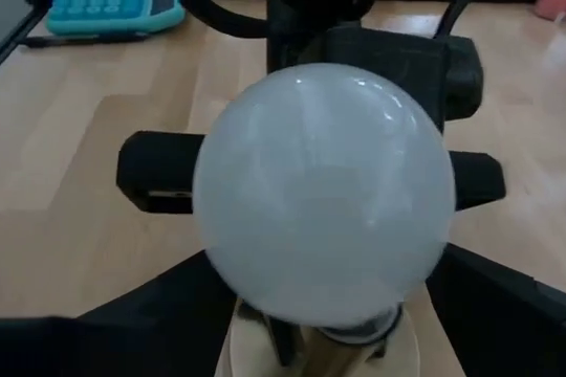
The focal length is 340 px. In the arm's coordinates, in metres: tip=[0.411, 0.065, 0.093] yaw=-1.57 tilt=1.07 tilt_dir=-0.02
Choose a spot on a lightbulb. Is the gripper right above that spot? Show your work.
Lightbulb: pixel (323, 192)
Going straight down, the gripper lands at: (331, 248)
Offset right in the image: about -0.007 m
Offset up in the image: about -0.013 m, after correcting for the viewing angle (in raw pixels, the point is above the landing spot)
Image right, in the arm's axes = (cos(yaw), sin(yaw)) = (cos(-1.57), sin(-1.57)) = (0.001, -1.000)
Image up, in the arm's axes = (-sin(yaw), cos(yaw)) = (1.000, 0.001)
Move = offset right * image right + offset up * image up = -0.007 * (0.001, -1.000) + (-0.013) * (1.000, 0.001) = (-0.013, 0.007) m
New position = tip + move = (0.411, 0.065) + (-0.013, 0.007) = (0.398, 0.072) m
Distance to move = sqrt((-0.013)^2 + 0.007^2) = 0.015 m
Lined up (within 0.02 m)? 0.015 < 0.02, so yes
